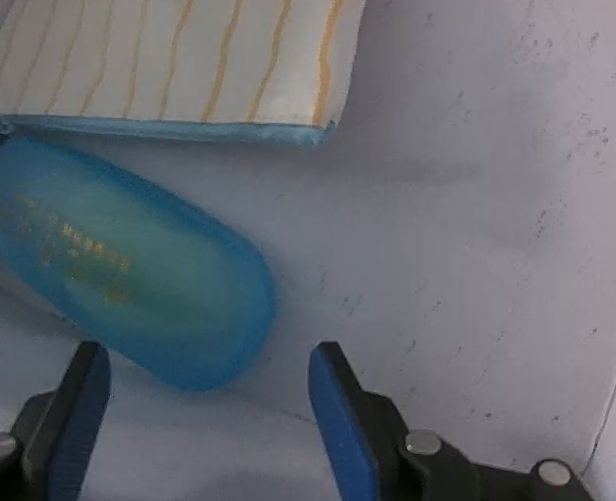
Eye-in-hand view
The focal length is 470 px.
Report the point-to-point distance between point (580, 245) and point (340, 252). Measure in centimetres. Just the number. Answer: 8.2
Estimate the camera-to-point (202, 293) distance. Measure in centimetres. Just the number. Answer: 14.6
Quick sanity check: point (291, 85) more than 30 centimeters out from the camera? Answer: No
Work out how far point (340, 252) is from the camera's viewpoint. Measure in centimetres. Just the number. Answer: 16.0
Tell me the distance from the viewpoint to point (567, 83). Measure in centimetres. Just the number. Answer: 13.6
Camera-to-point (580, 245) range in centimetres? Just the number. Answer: 13.6
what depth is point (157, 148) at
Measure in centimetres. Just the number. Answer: 18.5
